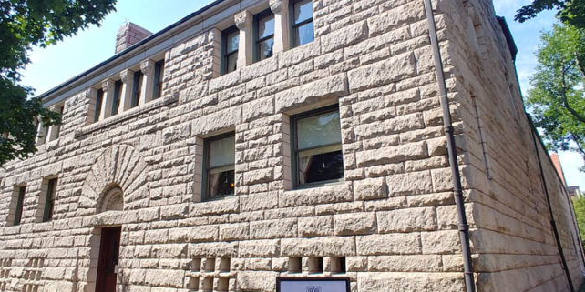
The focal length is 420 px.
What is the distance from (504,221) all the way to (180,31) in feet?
29.6

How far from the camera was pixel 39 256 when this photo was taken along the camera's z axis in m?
13.2

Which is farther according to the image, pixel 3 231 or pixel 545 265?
pixel 3 231

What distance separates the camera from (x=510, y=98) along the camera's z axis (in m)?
13.7

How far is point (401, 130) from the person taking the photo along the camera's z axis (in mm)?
7043

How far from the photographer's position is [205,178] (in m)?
9.96

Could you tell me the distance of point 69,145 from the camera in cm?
1386

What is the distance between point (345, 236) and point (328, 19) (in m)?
4.30

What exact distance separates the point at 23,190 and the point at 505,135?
16.6 meters

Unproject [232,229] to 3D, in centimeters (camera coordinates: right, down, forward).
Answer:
(-122, 167, 863)

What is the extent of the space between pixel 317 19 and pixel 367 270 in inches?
196

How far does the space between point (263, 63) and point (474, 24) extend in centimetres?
539

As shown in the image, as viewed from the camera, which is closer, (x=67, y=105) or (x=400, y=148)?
(x=400, y=148)

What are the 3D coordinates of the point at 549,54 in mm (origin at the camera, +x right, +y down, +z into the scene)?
(13526, -4937, 23121)

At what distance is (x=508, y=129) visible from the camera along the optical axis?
11045mm

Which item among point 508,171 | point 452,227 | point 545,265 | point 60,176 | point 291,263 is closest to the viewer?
point 452,227

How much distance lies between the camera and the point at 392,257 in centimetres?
668

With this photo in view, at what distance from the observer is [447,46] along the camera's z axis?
687 cm

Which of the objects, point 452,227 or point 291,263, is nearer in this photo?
point 452,227

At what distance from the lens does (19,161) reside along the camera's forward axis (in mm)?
15942

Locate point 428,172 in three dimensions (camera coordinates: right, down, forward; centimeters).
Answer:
(205, 38, 663)

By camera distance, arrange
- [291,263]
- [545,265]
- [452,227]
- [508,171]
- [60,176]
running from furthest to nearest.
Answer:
[60,176] → [545,265] → [508,171] → [291,263] → [452,227]

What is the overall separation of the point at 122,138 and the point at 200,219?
439 cm
